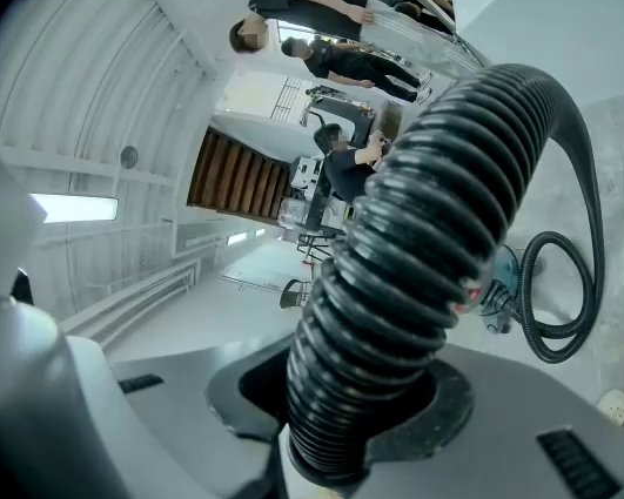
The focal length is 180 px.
Where in the image do you see the vacuum cleaner, and how far from the camera (in m)?

(504, 275), 0.36m

Hey, which is nearer the camera, the spot at (176, 277) or the spot at (229, 338)?

spot at (229, 338)

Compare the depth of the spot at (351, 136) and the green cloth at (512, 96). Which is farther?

No green cloth in view.

